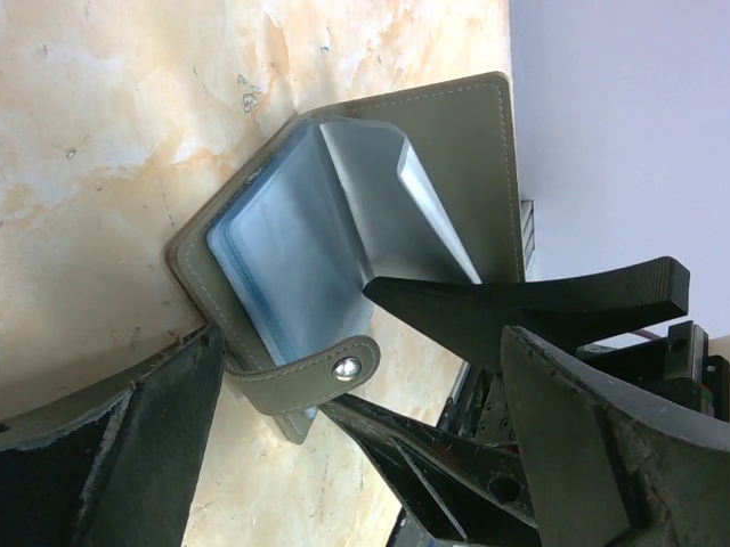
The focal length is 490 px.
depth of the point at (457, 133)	17.8 cm
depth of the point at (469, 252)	21.1 cm
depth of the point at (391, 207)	18.7 cm
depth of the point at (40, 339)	10.9 cm
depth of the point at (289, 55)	18.4 cm
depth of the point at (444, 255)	19.8 cm
